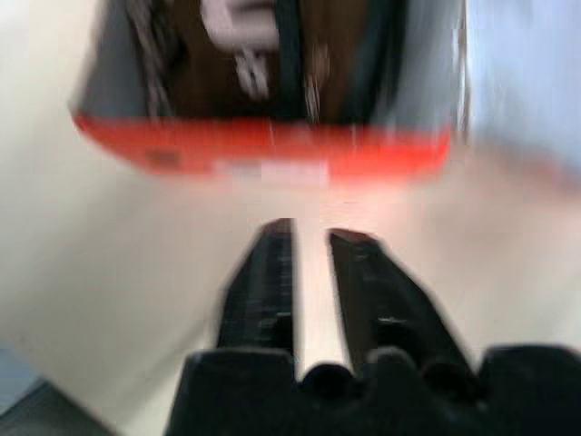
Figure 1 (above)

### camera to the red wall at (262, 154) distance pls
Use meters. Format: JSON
{"value_m": 0.162}

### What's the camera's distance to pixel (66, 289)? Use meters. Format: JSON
{"value_m": 0.197}

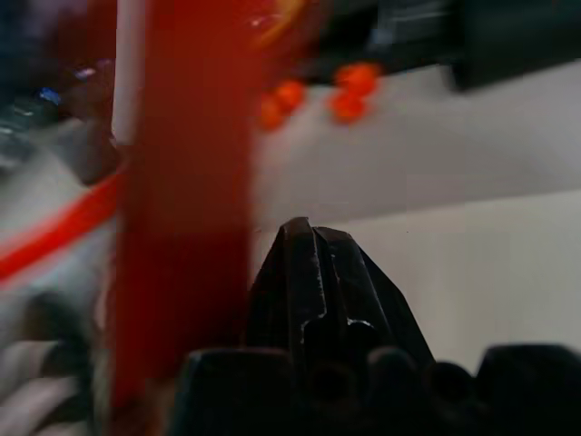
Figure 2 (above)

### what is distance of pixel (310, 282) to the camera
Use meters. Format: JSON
{"value_m": 0.068}

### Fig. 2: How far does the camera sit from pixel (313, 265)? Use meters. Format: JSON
{"value_m": 0.072}

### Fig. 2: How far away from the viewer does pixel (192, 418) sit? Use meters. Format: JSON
{"value_m": 0.049}

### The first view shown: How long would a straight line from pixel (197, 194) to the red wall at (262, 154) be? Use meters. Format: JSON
{"value_m": 0.059}

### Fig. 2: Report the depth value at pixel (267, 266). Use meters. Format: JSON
{"value_m": 0.077}

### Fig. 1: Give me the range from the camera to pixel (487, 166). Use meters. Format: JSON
{"value_m": 0.206}

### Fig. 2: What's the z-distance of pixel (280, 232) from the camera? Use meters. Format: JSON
{"value_m": 0.087}

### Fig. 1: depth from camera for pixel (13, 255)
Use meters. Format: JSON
{"value_m": 0.200}

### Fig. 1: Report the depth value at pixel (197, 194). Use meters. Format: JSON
{"value_m": 0.204}

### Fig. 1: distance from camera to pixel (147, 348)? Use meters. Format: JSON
{"value_m": 0.193}

